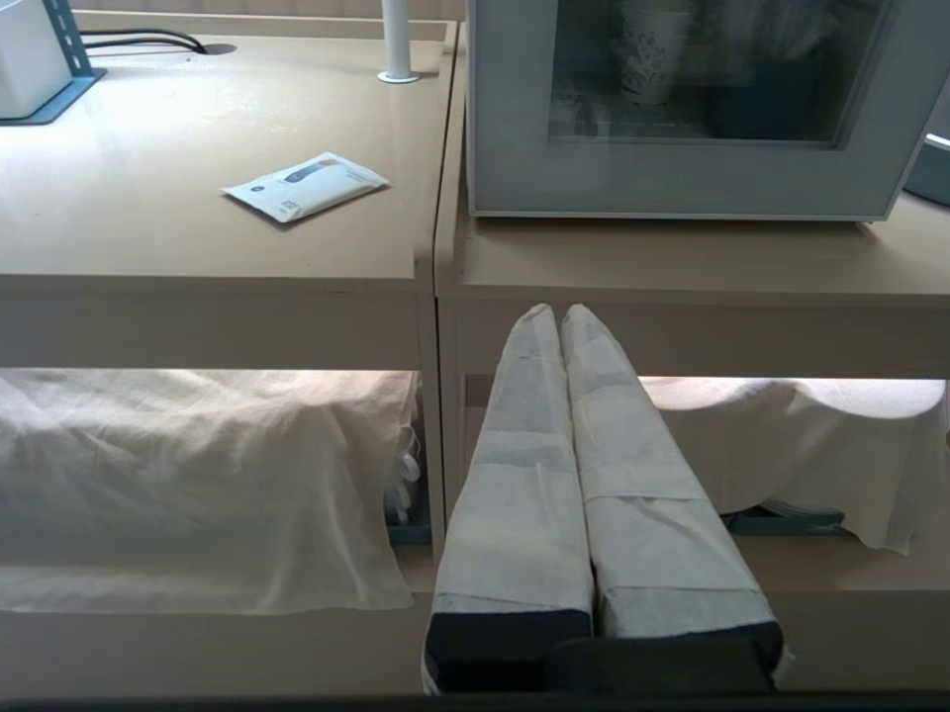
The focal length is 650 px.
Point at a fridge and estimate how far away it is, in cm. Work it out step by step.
Pixel: (503, 119)
Edge pixels: (469, 111), (933, 111)
Size in the image = 933 - 469 = 464 px
Actual size ≈ 37.5 cm
Depth = focal length · actual size / size in the image = 650 · 37.5 / 464 = 52.5 cm
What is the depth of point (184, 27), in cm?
99.1
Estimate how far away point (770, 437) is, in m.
0.810
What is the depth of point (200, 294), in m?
0.511
